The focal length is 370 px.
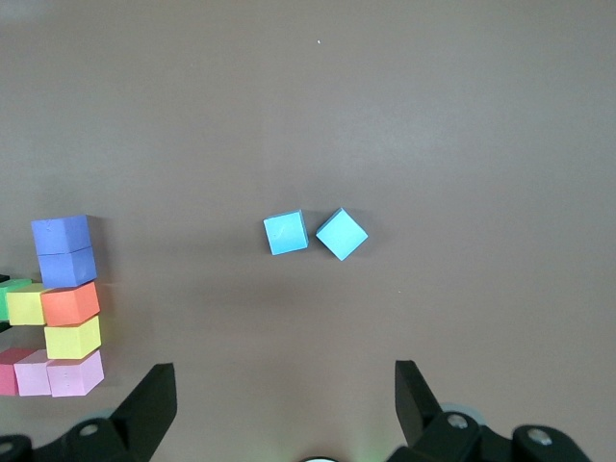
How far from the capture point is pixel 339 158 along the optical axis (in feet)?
2.102

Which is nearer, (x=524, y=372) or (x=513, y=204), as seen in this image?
(x=513, y=204)

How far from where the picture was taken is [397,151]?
0.633 metres

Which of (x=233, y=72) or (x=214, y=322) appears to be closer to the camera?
(x=233, y=72)

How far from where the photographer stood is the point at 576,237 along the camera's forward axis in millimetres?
637

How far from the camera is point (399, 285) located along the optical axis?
669mm

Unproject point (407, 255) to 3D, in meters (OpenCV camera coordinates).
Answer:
(0.172, 0.041, 0.660)

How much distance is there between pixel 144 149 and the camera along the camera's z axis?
0.658m

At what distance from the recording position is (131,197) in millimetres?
673

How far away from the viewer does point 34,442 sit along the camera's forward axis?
764mm

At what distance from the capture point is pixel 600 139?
0.610m

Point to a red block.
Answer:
(8,371)

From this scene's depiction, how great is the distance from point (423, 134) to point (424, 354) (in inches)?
15.62

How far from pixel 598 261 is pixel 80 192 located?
930 millimetres

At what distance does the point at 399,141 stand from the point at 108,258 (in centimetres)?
57.1

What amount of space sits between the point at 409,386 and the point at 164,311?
66.2 cm

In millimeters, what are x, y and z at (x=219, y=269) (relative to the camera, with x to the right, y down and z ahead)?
(-166, 69, 684)
